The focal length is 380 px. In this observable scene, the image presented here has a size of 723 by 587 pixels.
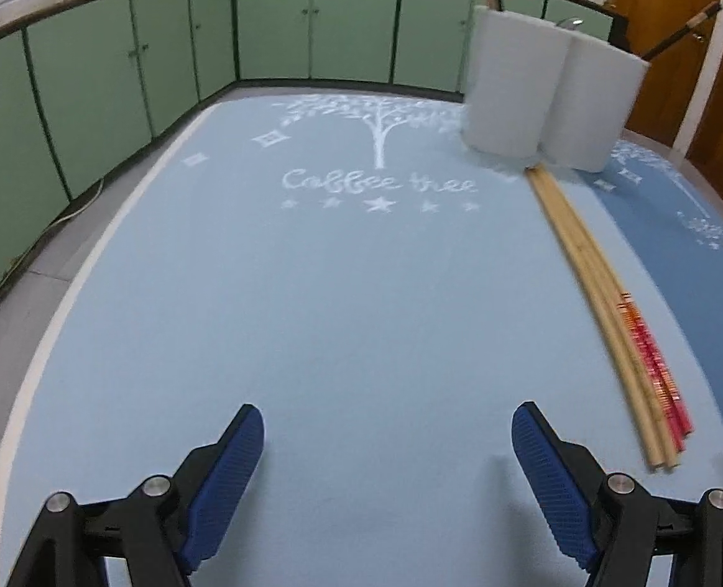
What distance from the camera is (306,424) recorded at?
0.133 metres

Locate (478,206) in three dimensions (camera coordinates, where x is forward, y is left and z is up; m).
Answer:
(0.233, -0.075, 0.056)

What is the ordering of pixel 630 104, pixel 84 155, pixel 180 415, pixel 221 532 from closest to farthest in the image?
pixel 221 532 < pixel 180 415 < pixel 630 104 < pixel 84 155

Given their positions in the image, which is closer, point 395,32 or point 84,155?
point 84,155

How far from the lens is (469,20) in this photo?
1.504m

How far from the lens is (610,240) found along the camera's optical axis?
0.220 m

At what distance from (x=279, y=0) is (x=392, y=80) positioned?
0.802 m

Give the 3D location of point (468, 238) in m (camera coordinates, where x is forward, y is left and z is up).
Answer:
(0.210, -0.061, 0.031)

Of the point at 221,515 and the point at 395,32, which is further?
the point at 395,32

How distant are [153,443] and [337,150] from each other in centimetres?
23.6

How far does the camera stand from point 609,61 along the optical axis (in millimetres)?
211

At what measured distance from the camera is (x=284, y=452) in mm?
125

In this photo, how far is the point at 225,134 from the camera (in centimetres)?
30.1

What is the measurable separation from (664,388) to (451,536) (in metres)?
0.125

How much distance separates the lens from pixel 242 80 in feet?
6.525

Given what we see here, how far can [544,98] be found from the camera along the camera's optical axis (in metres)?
0.250

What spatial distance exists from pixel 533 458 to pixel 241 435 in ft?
0.276
